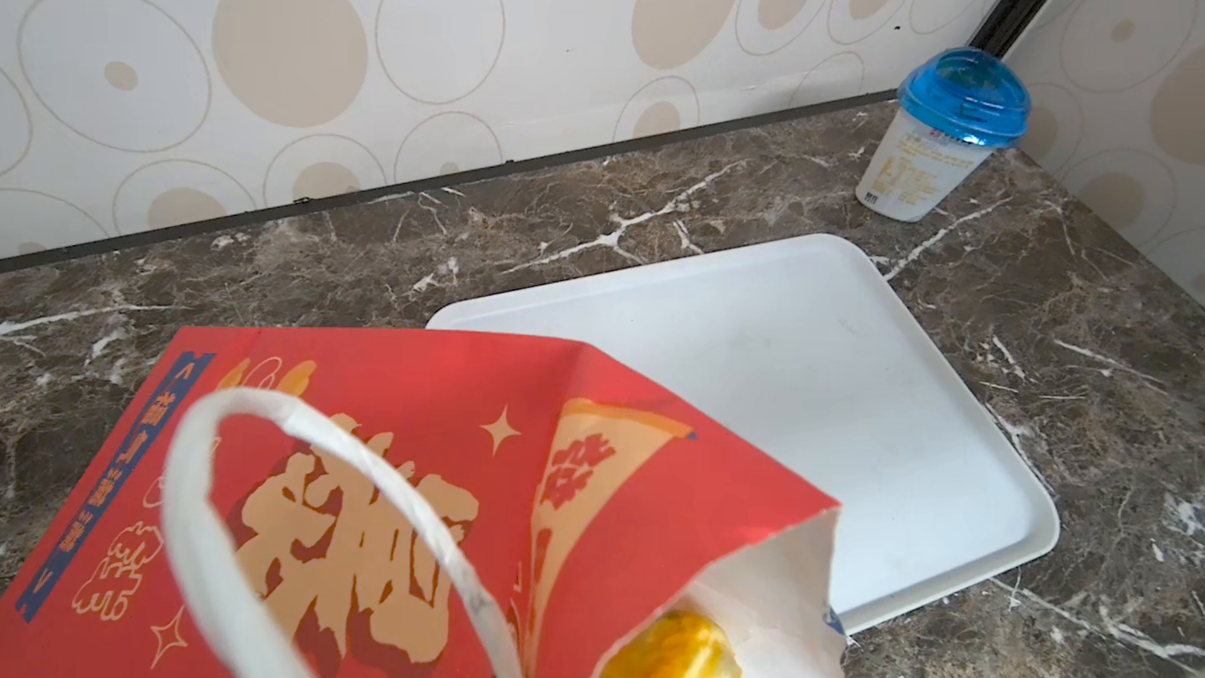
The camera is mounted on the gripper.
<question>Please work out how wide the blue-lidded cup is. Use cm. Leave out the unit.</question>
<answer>9</answer>
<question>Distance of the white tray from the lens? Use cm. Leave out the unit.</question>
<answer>44</answer>
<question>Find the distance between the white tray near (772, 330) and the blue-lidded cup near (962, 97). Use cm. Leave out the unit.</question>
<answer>23</answer>
